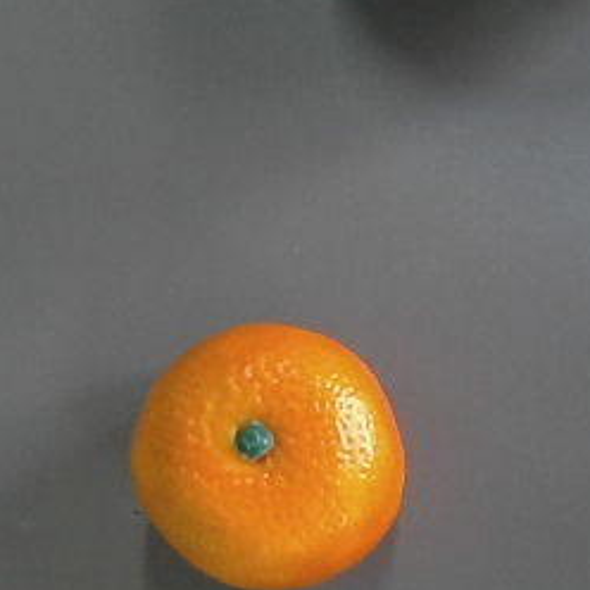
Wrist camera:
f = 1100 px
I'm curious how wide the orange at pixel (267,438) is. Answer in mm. 69
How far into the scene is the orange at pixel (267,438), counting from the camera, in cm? 27.1
